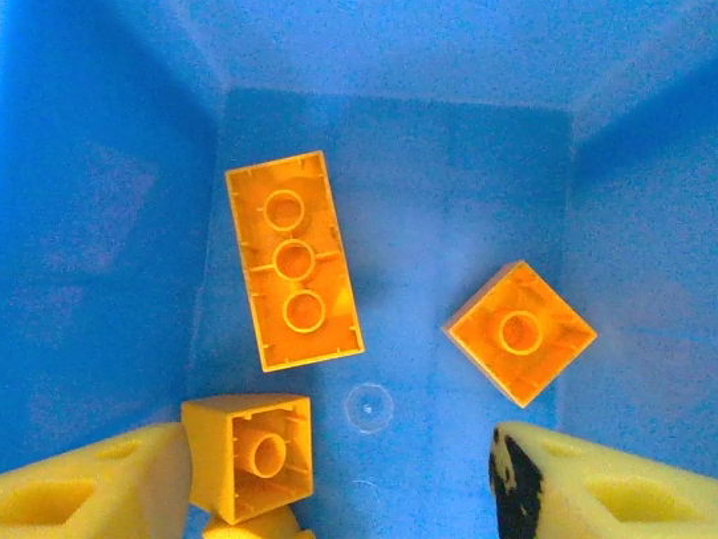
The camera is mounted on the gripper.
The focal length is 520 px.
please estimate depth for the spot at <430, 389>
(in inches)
7

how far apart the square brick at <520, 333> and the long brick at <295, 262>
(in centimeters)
7

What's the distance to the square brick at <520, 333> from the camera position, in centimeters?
16

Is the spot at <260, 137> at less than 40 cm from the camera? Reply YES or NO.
YES

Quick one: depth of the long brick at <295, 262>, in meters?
0.16

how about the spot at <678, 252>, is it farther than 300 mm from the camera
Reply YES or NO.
NO

